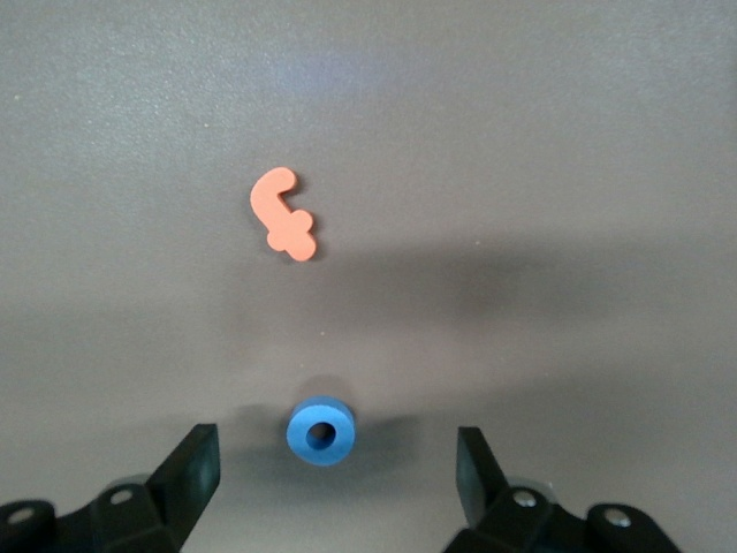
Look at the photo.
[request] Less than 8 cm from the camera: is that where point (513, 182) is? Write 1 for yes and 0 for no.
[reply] 0
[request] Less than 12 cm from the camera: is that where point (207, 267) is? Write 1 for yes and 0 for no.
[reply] 0
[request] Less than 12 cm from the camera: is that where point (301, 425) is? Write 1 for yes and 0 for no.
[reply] 0
